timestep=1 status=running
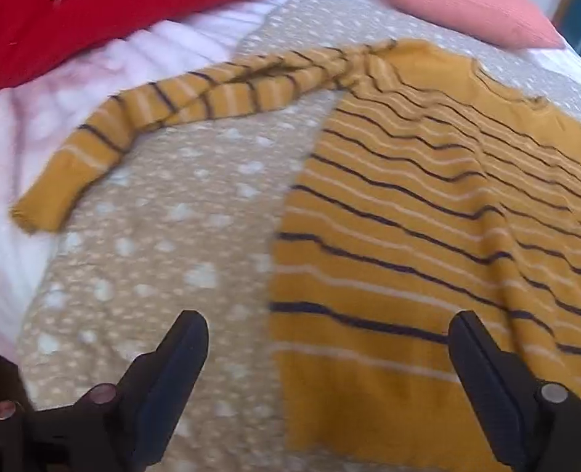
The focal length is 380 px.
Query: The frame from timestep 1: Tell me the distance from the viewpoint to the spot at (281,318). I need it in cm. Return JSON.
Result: {"value_cm": 20.0}
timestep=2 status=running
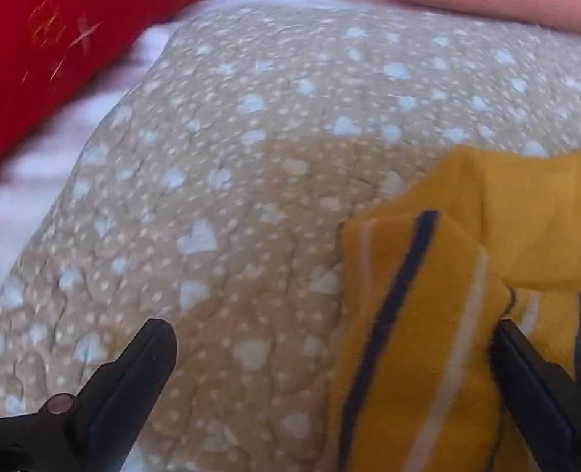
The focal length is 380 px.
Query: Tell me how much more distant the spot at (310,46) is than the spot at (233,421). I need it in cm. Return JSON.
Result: {"value_cm": 13.4}
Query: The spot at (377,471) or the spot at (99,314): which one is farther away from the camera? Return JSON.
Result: {"value": "spot at (99,314)"}
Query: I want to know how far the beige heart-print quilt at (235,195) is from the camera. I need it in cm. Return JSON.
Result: {"value_cm": 17.2}
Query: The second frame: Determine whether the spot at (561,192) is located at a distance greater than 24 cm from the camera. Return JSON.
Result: {"value": false}
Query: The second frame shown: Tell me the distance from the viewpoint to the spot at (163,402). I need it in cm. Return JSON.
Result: {"value_cm": 11.7}
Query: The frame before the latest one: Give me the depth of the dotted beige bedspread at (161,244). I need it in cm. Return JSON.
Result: {"value_cm": 21.8}
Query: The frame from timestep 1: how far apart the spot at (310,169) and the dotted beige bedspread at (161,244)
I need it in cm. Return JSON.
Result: {"value_cm": 11.7}
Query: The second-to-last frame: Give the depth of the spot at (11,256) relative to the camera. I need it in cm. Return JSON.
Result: {"value_cm": 20.2}
